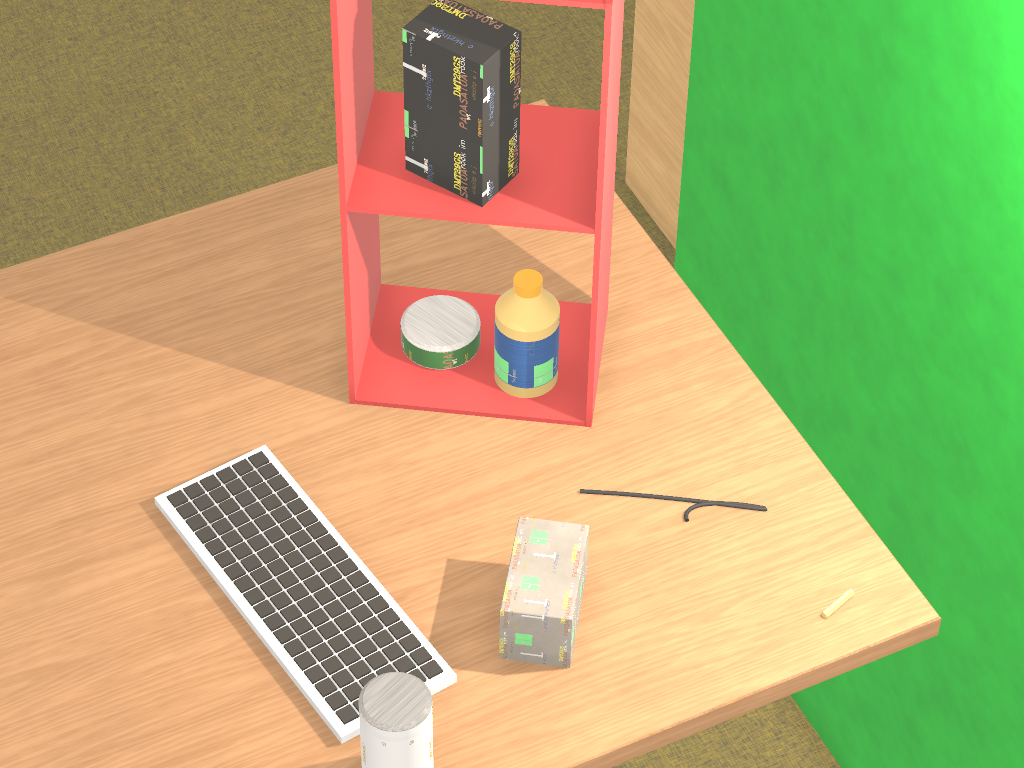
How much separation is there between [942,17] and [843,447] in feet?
2.276

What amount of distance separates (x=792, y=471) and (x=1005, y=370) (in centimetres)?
24.7

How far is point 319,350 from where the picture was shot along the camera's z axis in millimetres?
2836

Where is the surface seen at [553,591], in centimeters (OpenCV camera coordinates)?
(3.9, 19.7, 251.4)

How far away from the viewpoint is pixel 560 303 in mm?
2881

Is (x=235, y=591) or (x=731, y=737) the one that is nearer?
(x=235, y=591)

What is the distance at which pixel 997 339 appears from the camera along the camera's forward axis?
273.9 centimetres

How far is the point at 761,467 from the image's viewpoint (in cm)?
272.7

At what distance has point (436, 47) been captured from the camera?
247.3 cm

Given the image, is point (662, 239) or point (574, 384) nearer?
point (574, 384)

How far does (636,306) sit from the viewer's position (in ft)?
9.473

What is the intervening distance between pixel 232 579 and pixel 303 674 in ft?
0.450

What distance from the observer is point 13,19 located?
14.916 feet

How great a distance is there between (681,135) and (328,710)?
1.714 metres

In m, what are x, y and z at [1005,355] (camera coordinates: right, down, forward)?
(0.510, -0.029, 2.734)

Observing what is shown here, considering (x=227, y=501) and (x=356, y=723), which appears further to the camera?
(x=227, y=501)

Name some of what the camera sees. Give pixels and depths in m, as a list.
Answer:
- box (543, 592): 2.513 m
- bottle (526, 337): 2.717 m

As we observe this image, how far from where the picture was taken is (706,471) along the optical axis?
2723mm
